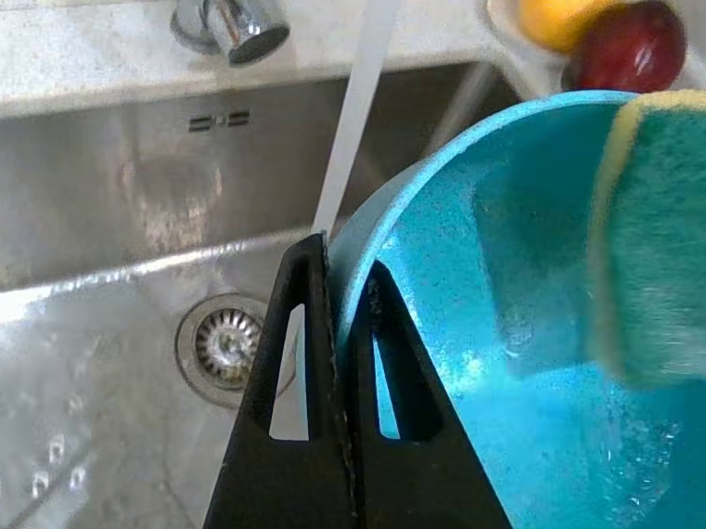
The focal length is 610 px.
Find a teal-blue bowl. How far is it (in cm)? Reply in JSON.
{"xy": [603, 464], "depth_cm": 16.9}
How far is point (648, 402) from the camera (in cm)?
16.6
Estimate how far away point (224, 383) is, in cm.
55.8
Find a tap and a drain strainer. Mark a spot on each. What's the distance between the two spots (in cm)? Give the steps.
Tap: at (226, 1), depth ≈ 36.2 cm
Drain strainer: at (223, 342), depth ≈ 57.4 cm
Difference in the image plane ≈ 22.6 cm
Depth difference = 57.4 − 36.2 = 21.2 cm
Straight-line distance = √(difference in the image plane² + depth difference²) = √(22.6² + 21.2²) = 31.0 cm
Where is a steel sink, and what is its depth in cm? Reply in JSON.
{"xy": [45, 203], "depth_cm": 45.8}
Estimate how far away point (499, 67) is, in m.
0.49
